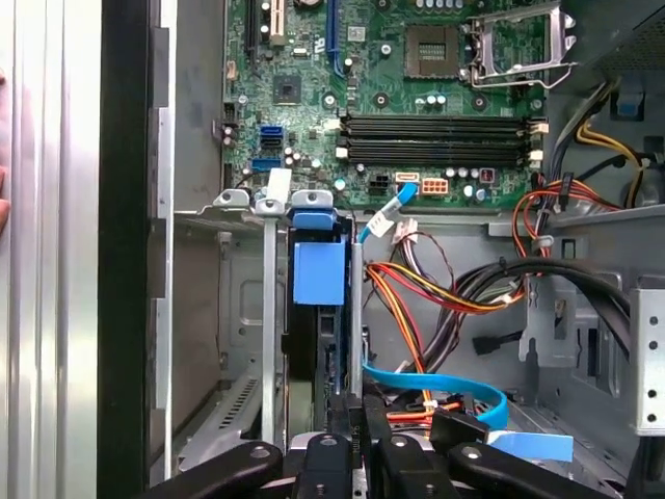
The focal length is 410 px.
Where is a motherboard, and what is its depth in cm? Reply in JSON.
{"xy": [349, 94], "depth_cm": 31.2}
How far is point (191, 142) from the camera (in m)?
0.257
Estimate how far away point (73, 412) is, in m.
0.334
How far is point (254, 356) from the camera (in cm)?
32.7
